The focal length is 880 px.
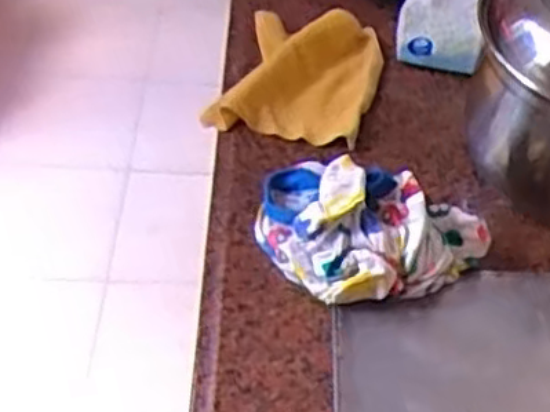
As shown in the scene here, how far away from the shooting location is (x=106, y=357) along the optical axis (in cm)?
168.2

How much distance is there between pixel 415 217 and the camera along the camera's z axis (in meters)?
0.67

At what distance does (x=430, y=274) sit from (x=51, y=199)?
120.5 cm

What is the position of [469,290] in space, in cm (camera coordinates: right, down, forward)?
(16.1, 7.0, 71.6)

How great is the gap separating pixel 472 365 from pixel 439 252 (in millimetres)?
91

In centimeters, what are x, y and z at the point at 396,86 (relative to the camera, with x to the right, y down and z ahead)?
(12.2, -12.1, 87.4)

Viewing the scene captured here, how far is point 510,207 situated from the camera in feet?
2.58

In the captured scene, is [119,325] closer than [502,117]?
No

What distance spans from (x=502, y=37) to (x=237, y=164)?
10.41 inches

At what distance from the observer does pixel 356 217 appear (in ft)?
2.20

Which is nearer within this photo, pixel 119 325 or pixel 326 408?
pixel 326 408

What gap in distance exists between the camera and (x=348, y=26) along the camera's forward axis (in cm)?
90.2

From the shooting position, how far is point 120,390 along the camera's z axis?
1.66m

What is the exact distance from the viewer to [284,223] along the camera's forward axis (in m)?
0.71

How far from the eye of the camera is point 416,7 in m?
0.86

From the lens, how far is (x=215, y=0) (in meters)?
2.11

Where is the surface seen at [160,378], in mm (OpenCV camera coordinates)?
(-207, 315, 1639)

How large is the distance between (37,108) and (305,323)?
4.953ft

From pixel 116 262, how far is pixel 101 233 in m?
0.07

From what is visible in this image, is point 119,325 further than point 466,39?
Yes

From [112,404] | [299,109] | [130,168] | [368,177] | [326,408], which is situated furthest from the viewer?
[130,168]

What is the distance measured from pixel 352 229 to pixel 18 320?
1.20 m

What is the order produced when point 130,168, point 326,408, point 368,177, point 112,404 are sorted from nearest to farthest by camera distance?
1. point 326,408
2. point 368,177
3. point 112,404
4. point 130,168
